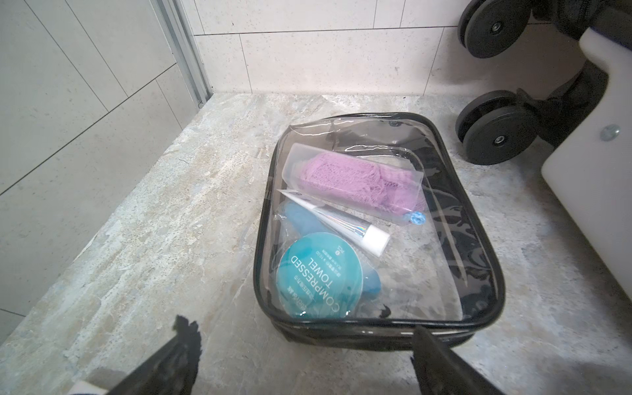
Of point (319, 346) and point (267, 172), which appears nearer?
point (319, 346)

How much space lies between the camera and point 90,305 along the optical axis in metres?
0.18

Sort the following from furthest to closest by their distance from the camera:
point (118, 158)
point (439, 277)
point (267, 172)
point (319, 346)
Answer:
point (118, 158)
point (267, 172)
point (439, 277)
point (319, 346)

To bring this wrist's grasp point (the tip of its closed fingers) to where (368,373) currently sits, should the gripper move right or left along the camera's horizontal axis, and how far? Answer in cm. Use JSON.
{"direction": "right", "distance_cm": 3.8}

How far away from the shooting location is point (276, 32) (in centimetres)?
34.8

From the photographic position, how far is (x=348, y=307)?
0.14 metres

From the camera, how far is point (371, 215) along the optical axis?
7.76 inches

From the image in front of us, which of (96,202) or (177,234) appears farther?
(96,202)

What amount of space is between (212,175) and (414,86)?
0.34 m

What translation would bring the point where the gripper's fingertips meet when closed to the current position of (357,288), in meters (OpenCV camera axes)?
(0.032, -0.002, 0.046)

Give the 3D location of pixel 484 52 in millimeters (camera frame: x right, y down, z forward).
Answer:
(214, -175, 267)

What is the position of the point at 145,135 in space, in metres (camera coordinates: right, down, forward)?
(-0.238, -0.098, 0.326)

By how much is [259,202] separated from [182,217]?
0.257 ft

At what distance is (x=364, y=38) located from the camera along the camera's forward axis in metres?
0.33

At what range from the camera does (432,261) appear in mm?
174

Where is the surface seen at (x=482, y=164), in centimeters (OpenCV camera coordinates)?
(18.5, -4.2, 23.3)

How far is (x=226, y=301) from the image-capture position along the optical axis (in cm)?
16.9

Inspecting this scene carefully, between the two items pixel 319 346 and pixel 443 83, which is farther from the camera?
pixel 443 83

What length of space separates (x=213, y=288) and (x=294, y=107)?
271mm

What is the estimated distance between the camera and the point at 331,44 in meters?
0.35

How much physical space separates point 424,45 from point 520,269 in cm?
31.2

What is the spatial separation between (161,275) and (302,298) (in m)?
0.13

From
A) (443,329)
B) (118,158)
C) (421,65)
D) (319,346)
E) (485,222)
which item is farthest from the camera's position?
(421,65)

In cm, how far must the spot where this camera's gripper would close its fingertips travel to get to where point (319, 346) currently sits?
6.3

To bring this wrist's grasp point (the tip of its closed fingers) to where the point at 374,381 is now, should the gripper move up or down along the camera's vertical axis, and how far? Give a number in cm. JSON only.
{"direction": "down", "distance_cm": 4.7}

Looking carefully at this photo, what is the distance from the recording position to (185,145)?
0.30 m

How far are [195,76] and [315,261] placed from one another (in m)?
0.40
